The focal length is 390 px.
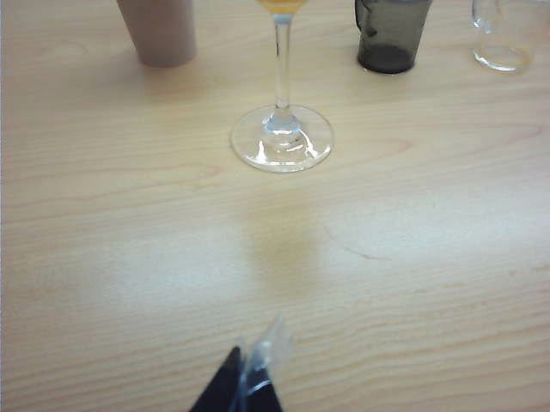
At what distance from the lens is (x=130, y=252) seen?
0.219m

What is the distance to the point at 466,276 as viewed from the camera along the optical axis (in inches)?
8.22

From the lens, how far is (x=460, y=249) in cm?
22.0

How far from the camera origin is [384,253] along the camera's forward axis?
218 mm

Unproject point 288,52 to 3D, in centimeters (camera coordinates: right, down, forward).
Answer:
(0.4, -9.3, 23.5)

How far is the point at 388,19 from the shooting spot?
0.302m

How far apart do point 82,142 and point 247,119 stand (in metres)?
0.119

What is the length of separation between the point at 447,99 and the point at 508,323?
188mm

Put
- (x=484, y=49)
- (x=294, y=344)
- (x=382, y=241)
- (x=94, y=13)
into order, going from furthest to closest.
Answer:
1. (x=94, y=13)
2. (x=484, y=49)
3. (x=382, y=241)
4. (x=294, y=344)

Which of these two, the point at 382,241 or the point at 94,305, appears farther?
the point at 382,241

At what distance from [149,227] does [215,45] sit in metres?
0.215

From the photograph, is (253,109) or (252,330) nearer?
(252,330)

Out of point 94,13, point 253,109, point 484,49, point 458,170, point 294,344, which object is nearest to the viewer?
point 294,344

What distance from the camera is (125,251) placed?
0.722 ft

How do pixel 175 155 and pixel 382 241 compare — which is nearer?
pixel 382 241

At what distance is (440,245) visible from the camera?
22.2cm

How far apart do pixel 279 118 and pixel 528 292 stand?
183mm

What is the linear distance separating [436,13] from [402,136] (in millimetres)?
217

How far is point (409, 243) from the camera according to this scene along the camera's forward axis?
222 mm

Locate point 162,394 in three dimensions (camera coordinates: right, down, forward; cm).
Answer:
(-5.3, 8.3, 17.3)

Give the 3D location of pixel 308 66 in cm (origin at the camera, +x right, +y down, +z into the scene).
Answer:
(2.3, -12.5, 34.7)

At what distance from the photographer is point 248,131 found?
0.931 feet

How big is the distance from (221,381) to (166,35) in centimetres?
30.8
